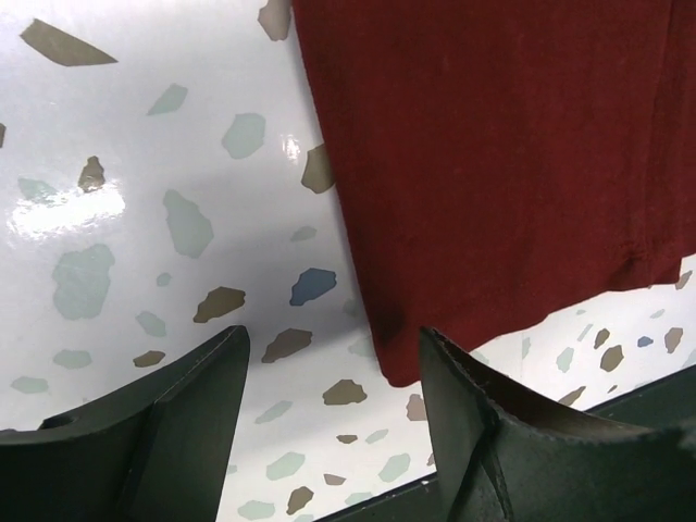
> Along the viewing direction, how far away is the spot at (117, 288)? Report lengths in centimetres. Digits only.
13.0
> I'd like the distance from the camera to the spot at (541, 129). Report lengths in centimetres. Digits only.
14.2
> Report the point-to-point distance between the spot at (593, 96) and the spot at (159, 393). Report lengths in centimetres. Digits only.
15.7
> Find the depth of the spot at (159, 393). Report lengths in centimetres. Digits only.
8.6
